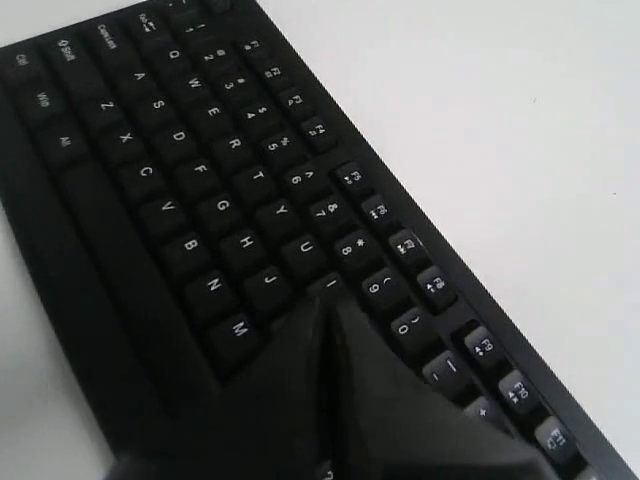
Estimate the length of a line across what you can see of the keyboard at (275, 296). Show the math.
True size: about 14.7 cm
Endpoints: (105, 433), (406, 192)
Apparent size = sqrt((406 - 105)^2 + (433 - 192)^2) = 386 px
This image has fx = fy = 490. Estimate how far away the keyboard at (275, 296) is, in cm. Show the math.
Depth = focal length * true size / apparent size = 490 * 14.7 / 386 = 18.7 cm
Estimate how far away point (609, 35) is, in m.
0.330
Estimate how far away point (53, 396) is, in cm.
17.6
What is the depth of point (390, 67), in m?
0.281
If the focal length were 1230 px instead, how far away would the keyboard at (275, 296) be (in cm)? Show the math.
Depth = focal length * true size / apparent size = 1230 * 14.7 / 386 = 46.8 cm
